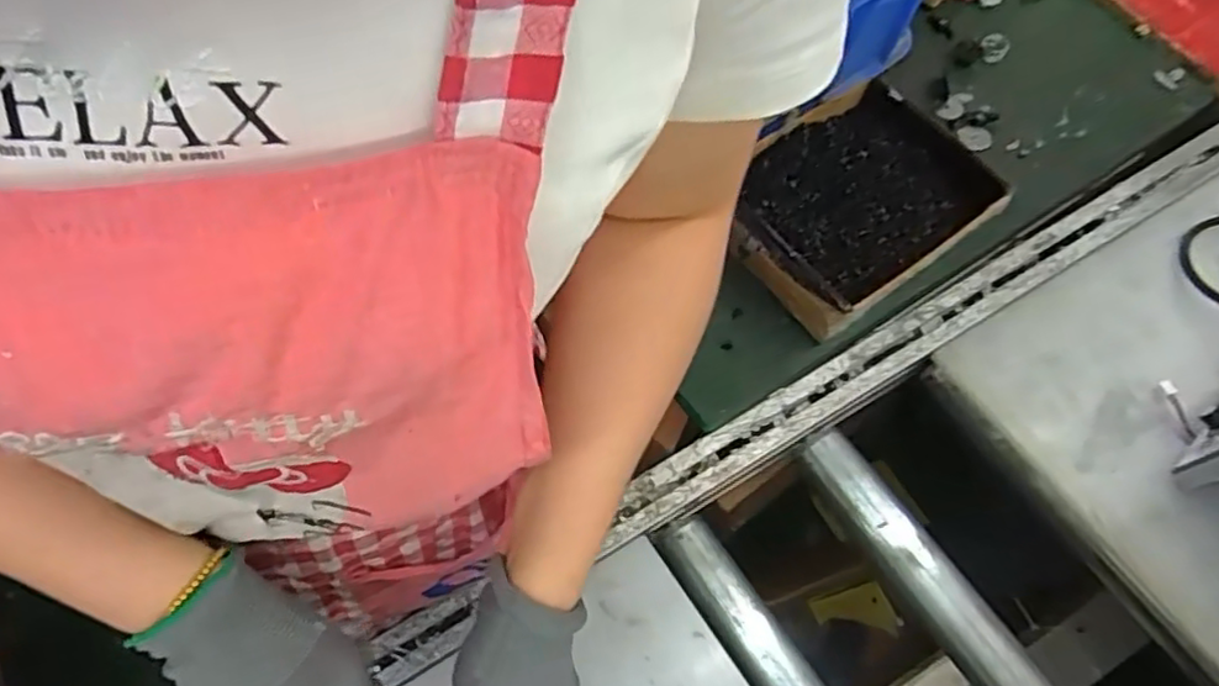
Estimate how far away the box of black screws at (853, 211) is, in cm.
67.1
